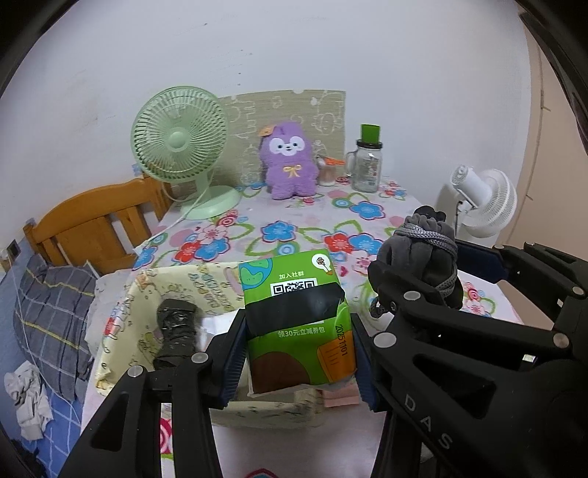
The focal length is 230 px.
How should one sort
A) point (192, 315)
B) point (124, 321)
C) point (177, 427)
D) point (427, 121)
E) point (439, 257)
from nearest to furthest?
1. point (177, 427)
2. point (439, 257)
3. point (124, 321)
4. point (192, 315)
5. point (427, 121)

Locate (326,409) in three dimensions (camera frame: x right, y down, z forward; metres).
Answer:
(0.031, 0.159, 0.196)

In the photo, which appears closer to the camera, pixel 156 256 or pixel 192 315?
pixel 192 315

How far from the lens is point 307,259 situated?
12.0 centimetres

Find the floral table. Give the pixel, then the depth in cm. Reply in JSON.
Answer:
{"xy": [294, 235], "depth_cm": 43.7}

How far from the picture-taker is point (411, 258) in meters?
0.112

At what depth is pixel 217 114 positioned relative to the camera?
1.192 feet

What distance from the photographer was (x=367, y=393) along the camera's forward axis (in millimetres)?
67

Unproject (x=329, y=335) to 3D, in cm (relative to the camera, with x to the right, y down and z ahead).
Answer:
(1.5, 3.6, 9.9)

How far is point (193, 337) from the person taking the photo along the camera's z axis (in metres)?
0.207

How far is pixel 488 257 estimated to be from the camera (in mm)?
91

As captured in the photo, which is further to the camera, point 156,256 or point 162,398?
point 156,256

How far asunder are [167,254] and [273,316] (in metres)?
0.404

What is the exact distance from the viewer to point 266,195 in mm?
596

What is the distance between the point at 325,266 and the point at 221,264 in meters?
0.148

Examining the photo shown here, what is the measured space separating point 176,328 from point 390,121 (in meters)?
0.769

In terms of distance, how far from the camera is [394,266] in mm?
118

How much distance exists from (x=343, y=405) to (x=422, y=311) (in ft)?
0.621
